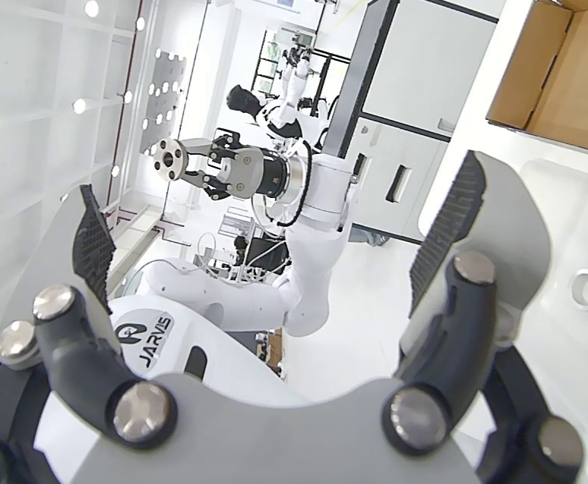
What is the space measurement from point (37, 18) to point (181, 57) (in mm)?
2614

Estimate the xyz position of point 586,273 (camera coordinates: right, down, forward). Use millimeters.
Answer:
(353, 41, 449)

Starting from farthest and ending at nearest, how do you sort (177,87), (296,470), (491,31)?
(177,87), (491,31), (296,470)

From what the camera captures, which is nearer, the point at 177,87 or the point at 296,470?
the point at 296,470

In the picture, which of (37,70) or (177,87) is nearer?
(37,70)

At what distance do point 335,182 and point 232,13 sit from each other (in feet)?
20.494

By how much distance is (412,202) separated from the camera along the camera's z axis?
1.242m

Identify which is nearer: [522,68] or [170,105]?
[522,68]

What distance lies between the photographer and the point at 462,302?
75mm

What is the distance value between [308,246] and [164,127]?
6.431m

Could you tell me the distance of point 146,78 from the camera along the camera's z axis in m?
5.722

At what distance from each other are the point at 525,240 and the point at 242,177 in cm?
44.4

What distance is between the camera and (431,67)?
1.001 m

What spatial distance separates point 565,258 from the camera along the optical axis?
1.606 feet

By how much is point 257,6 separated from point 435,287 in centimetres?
664.7

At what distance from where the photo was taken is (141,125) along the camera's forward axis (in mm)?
6044

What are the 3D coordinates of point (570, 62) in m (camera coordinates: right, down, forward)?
(0.429, -0.271, 0.515)

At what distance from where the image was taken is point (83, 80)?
4531mm

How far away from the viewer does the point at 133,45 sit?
17.908 ft

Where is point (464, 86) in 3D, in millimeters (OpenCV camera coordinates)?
(504, -455, 1025)

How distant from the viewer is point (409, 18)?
3.056ft

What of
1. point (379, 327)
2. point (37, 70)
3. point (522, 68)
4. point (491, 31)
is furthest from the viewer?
point (37, 70)

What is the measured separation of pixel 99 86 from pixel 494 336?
602.2 cm
